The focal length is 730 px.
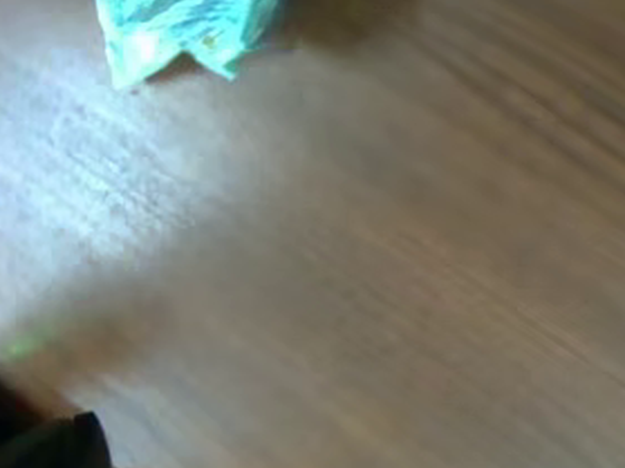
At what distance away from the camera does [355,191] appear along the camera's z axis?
32.5cm

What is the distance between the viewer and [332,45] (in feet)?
1.026

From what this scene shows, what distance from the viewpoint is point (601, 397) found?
0.288 meters

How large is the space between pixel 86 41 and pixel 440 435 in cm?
26.1

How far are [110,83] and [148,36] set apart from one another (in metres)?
0.078

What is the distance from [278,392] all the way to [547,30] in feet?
0.724

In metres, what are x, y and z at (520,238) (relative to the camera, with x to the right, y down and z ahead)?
(0.085, 0.002, 0.289)

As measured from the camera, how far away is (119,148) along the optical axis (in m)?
0.393

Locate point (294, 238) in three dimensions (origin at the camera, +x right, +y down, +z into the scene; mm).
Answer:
(-7, 2, 349)

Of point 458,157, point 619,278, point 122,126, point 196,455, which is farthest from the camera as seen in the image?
point 196,455

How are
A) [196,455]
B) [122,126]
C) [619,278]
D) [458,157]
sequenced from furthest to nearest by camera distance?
1. [196,455]
2. [122,126]
3. [458,157]
4. [619,278]

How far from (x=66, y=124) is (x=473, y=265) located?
0.233m

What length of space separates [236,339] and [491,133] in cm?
17.4

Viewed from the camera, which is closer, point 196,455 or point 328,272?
point 328,272

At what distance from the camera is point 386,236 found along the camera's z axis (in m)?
0.323

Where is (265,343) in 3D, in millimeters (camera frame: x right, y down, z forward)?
(-22, 54, 374)

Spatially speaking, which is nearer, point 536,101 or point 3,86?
point 536,101

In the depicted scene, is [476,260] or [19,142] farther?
[19,142]

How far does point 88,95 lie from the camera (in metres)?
0.394

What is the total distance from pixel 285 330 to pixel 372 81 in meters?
0.132

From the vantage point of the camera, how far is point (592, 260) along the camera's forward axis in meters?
0.276

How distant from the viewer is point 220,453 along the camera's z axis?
410 millimetres

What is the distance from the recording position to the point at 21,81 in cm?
41.7
